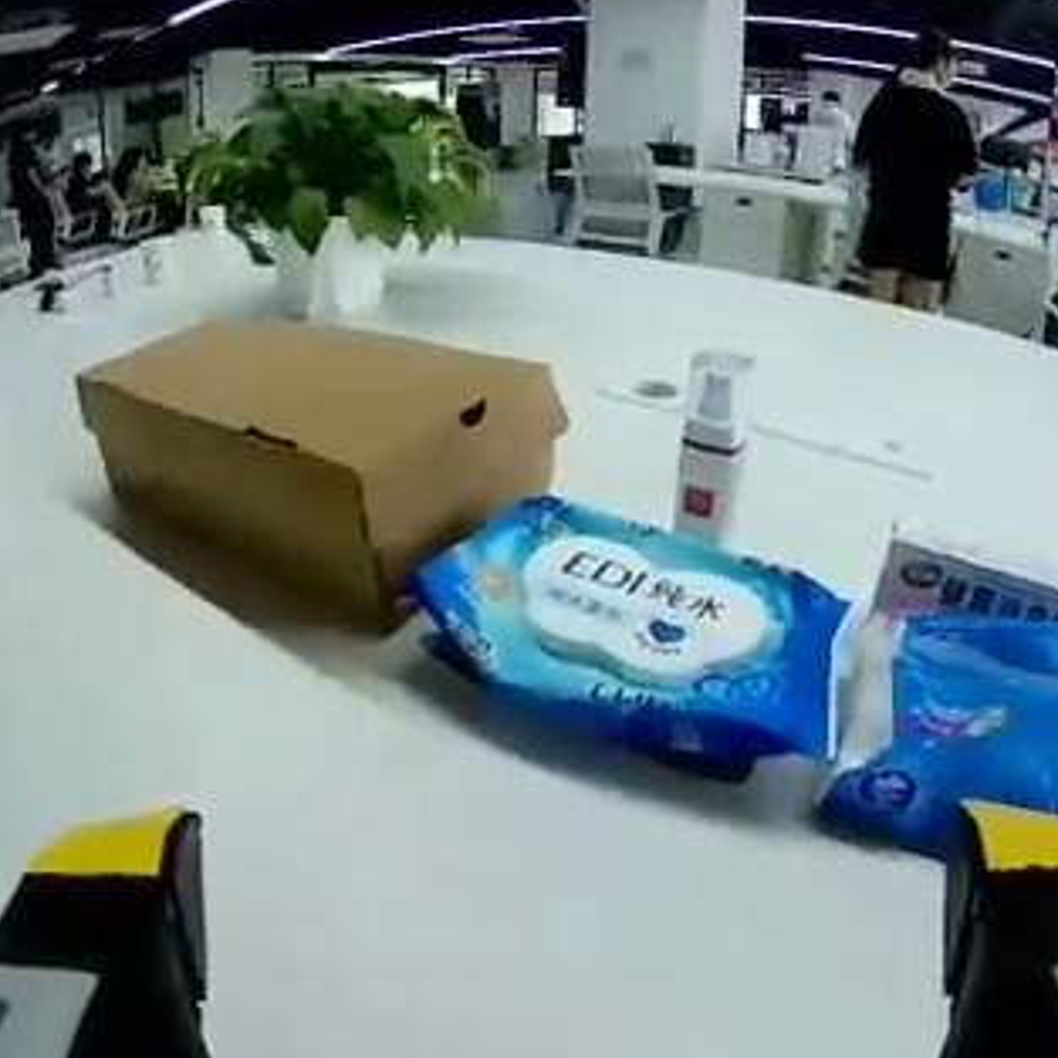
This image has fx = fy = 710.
I'd like the distance from the camera to the blue wet-wipe packet at pixel (677, 647). (in mm) Format: JSON
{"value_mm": 276}

How far is the white spray bottle from me, looking through this camera? (in mm) Format: JSON
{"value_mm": 330}

Along whichever side is longest, how long is the blue wet-wipe packet at pixel (677, 647)? (in mm) Format: JSON
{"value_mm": 177}

In the actual world, the white spray bottle at pixel (714, 437) is how far from the blue wet-wipe packet at pixel (677, 647)? (in mm) Format: JSON
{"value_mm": 106}

